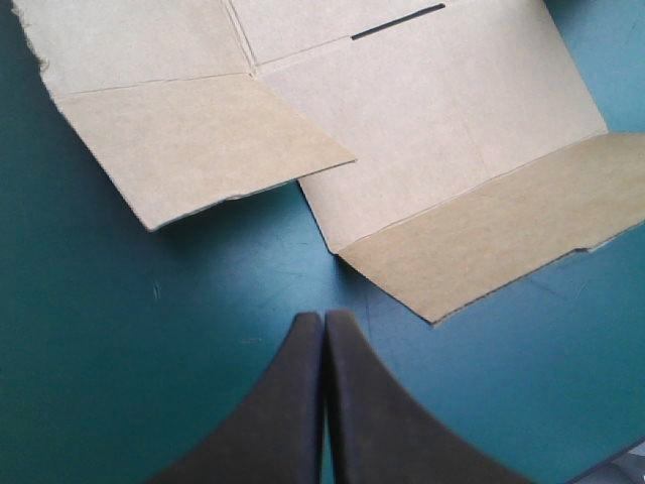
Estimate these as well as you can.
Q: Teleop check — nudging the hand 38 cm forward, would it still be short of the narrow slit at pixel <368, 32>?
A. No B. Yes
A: A.
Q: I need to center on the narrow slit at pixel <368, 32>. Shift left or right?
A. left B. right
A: B.
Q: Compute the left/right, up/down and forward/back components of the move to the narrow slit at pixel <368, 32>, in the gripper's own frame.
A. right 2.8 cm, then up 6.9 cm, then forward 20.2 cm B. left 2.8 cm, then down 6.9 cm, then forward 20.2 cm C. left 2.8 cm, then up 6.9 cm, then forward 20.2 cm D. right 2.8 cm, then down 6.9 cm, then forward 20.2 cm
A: A.
